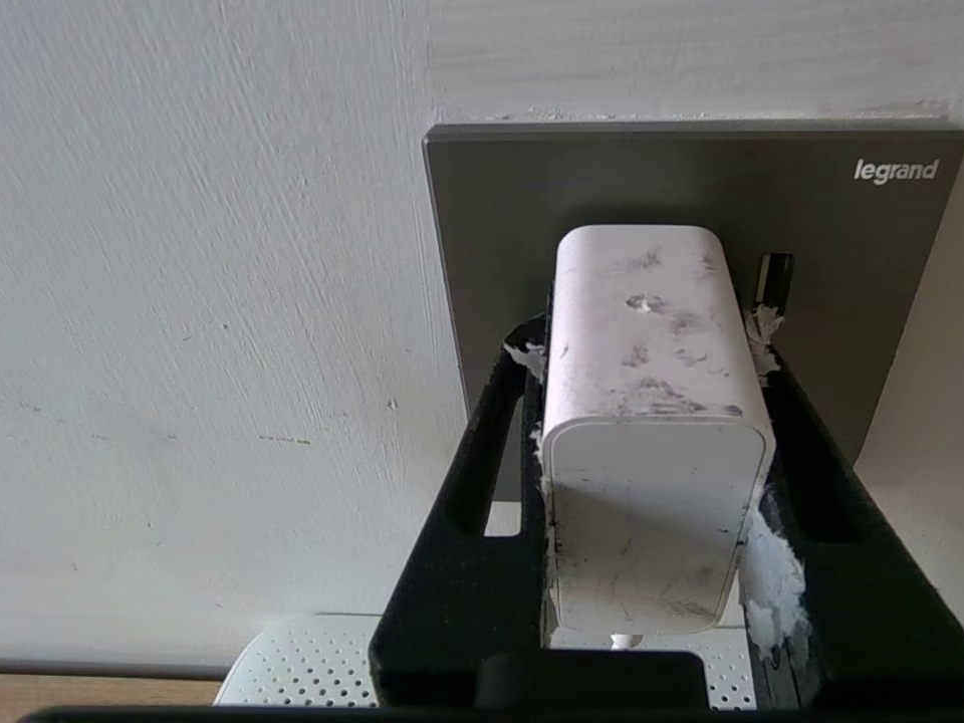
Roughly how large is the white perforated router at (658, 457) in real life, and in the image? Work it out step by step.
Actual size: about 6.7 cm
Opposite edges: (658, 226), (658, 633)
Size in the image = 633 - 226 = 407 px
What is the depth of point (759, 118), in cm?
10.7
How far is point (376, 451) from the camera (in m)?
0.158
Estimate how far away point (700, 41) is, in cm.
10.1
